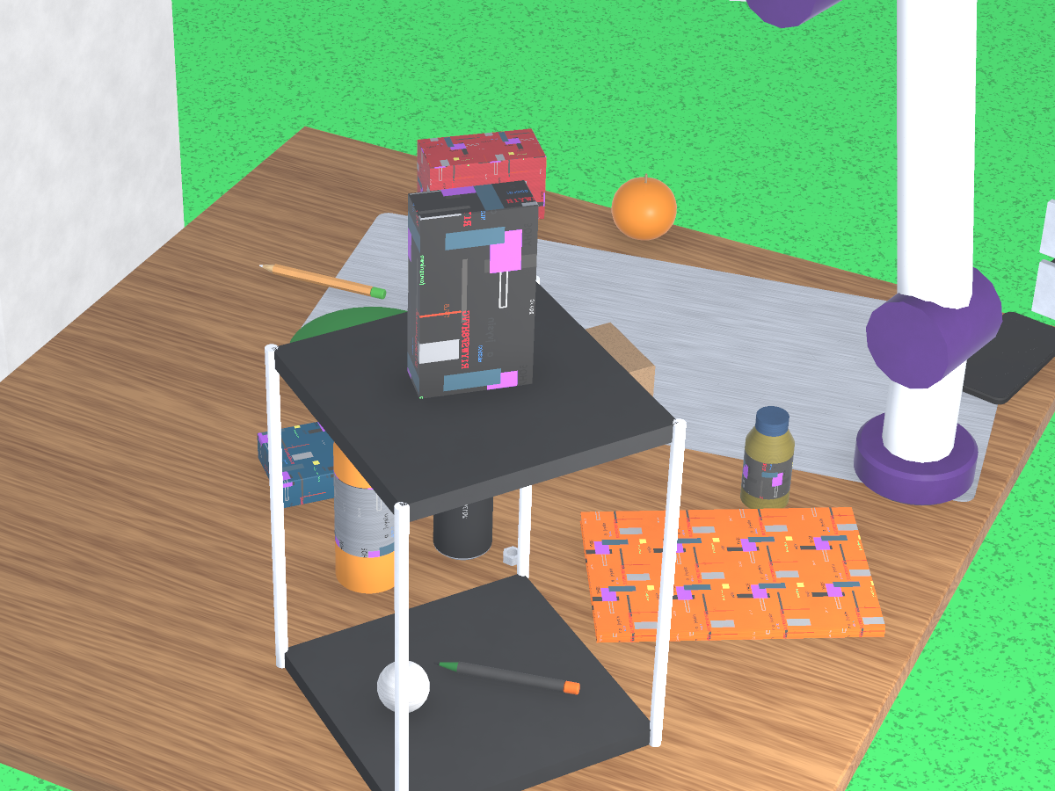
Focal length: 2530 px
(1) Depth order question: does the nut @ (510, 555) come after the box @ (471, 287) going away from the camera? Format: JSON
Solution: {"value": true}
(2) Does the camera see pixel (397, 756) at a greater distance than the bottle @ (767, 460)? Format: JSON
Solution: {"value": false}
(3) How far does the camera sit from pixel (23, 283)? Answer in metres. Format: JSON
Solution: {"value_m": 3.81}
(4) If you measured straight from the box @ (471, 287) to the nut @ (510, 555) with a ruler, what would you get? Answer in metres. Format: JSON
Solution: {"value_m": 0.45}
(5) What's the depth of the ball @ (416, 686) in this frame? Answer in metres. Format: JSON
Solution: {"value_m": 2.05}
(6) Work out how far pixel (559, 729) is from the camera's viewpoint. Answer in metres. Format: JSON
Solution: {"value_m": 2.06}
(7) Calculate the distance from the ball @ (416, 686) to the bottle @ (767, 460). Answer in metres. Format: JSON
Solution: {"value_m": 0.44}
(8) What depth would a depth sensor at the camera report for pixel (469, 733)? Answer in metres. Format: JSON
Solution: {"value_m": 2.05}
